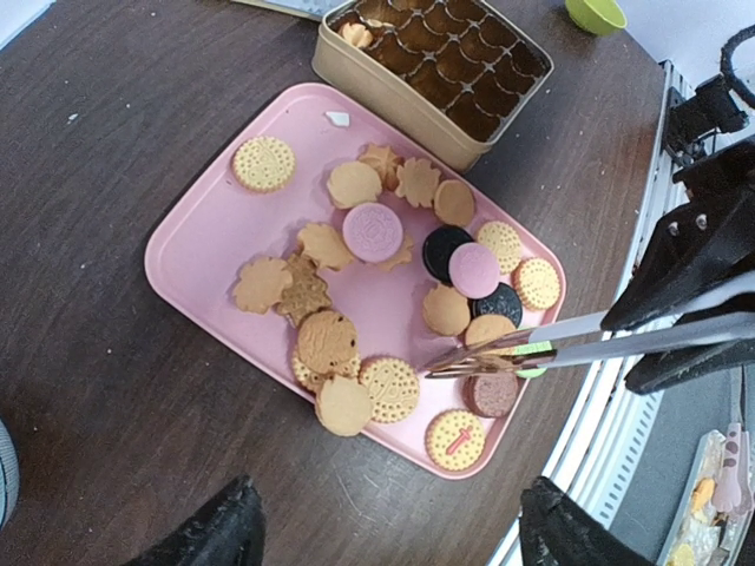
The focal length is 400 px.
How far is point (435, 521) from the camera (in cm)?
28.3
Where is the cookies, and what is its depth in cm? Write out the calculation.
Location: (389, 387)
Opposite edges: (382, 357), (400, 420)
Size in the image = √((400 - 382)² + (420 - 357)²) = 66 px
Real size ≈ 4.7 cm
Distance = focal length × real size / size in the image = 400 × 4.7 / 66 = 28.5 cm
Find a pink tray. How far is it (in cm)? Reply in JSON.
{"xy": [195, 242], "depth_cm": 26.4}
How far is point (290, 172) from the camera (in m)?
0.286
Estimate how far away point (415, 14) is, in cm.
31.4
